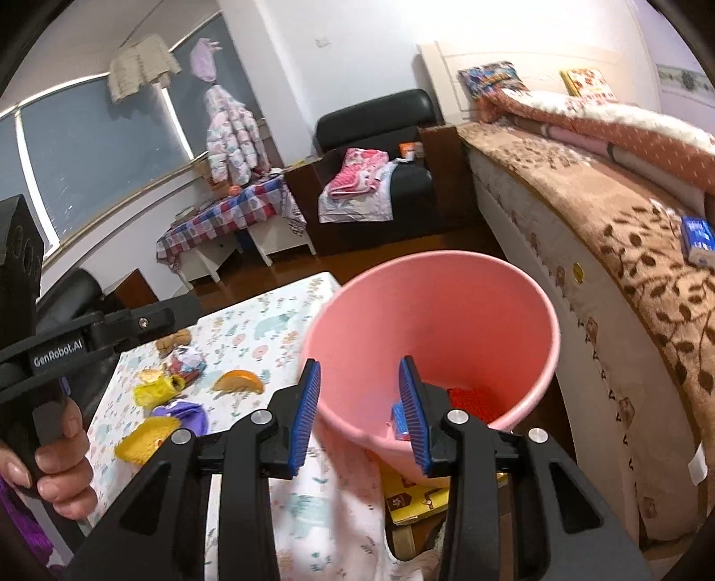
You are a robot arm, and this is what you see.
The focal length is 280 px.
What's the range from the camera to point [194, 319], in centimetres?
Its depth is about 13.9 centimetres.
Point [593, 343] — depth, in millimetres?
Point [593, 343] sits about 328 millimetres away.
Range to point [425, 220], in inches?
I'd say 51.9 inches.
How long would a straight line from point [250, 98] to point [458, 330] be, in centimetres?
About 227.2 centimetres.
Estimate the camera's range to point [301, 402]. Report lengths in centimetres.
About 8.9 centimetres from the camera.
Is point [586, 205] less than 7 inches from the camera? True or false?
false
